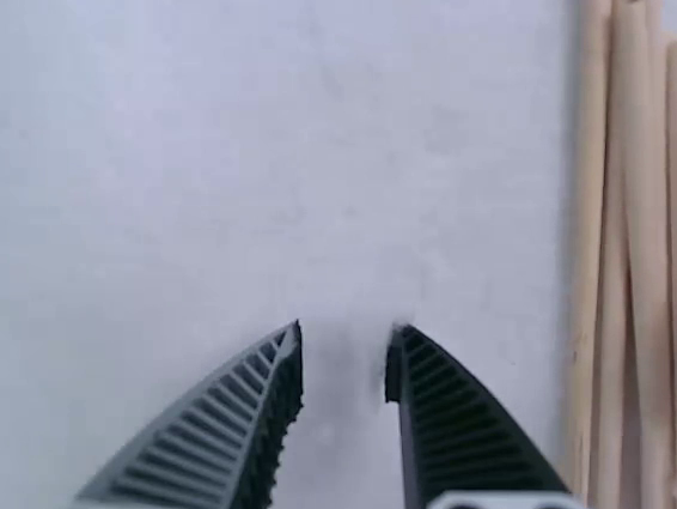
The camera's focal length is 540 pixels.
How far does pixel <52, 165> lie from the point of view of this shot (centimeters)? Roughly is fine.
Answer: Approx. 13 centimeters
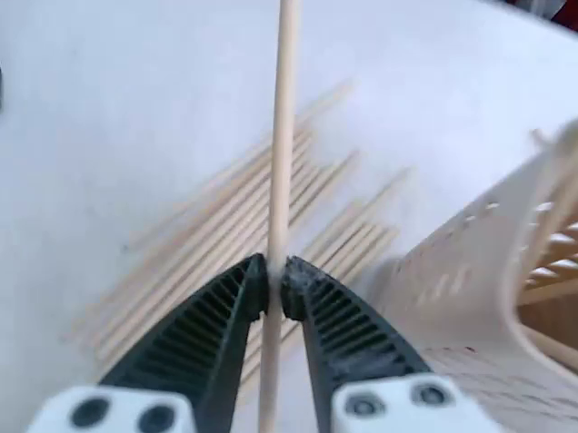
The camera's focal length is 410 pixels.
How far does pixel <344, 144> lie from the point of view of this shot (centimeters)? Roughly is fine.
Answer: Approx. 29 centimeters
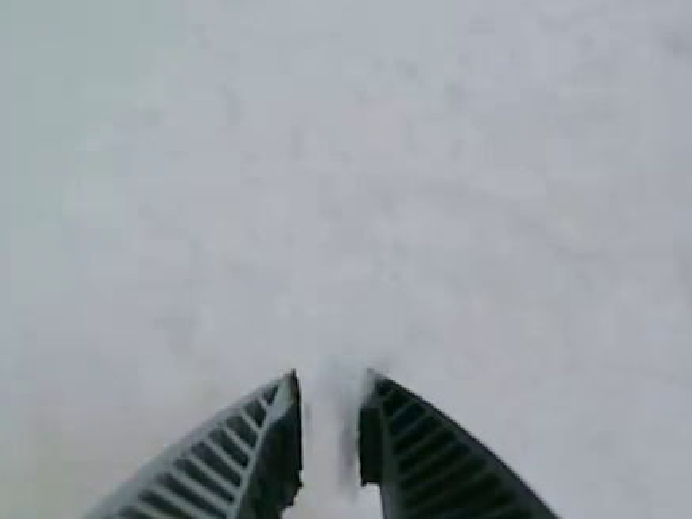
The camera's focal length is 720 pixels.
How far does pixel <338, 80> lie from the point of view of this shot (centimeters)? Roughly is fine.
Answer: Approx. 22 centimeters
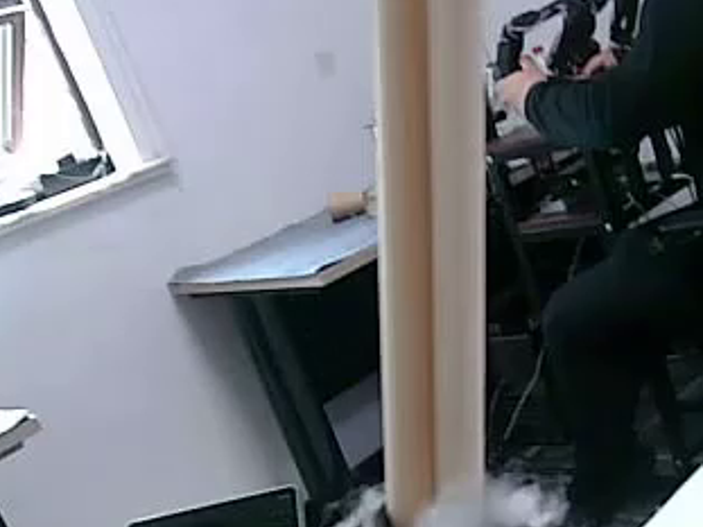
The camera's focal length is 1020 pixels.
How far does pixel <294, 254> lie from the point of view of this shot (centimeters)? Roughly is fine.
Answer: Approx. 210 centimeters
